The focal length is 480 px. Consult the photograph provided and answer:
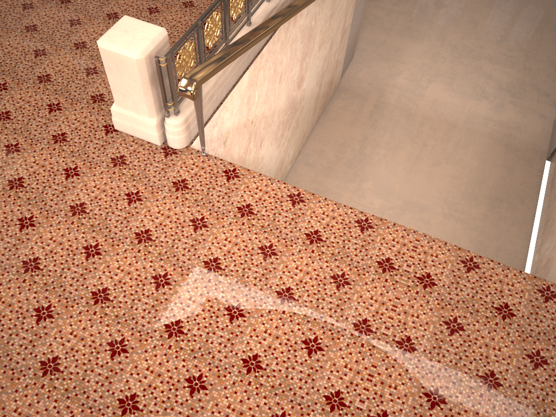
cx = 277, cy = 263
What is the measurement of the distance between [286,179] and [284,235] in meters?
4.32

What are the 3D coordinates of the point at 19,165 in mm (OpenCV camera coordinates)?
(-2047, -772, 3784)

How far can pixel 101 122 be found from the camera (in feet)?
13.4

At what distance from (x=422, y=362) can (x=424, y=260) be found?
80 cm

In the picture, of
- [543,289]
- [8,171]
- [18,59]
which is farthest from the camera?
[18,59]

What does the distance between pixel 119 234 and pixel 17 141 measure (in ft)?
4.31

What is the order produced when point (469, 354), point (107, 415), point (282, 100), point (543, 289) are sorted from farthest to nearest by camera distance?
point (282, 100) > point (543, 289) > point (469, 354) > point (107, 415)

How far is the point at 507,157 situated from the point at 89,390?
7842 millimetres

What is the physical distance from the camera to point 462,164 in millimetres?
8111

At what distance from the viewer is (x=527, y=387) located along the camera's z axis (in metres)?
3.07

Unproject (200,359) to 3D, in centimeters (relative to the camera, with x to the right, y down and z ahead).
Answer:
(-49, 61, 305)

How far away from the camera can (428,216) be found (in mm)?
7503

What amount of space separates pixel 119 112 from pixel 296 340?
7.63ft

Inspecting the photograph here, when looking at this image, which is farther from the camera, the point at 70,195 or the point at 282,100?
the point at 282,100

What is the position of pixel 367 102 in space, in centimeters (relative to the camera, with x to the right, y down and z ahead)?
(165, -296, 879)

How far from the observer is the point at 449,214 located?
755 centimetres

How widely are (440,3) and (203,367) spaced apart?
35.1 feet

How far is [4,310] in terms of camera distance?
3154mm

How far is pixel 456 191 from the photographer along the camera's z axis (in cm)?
780

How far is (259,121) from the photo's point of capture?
5.42m

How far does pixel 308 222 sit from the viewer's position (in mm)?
3649

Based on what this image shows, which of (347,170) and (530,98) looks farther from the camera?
(530,98)

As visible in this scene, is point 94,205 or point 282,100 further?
point 282,100
